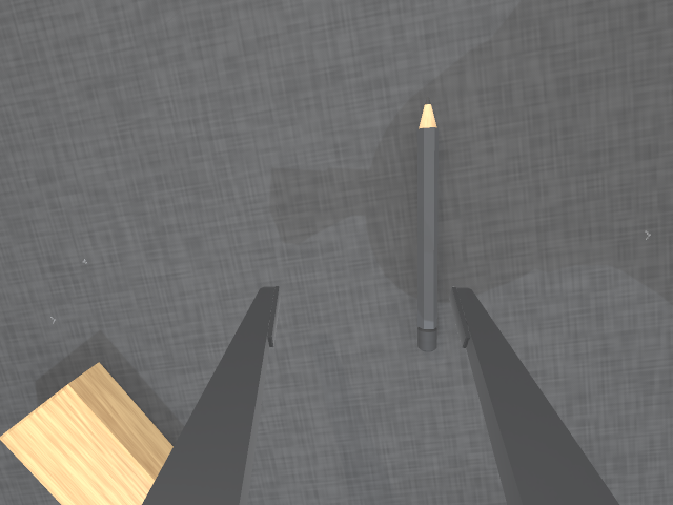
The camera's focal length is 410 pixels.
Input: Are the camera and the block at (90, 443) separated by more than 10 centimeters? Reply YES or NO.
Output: YES.
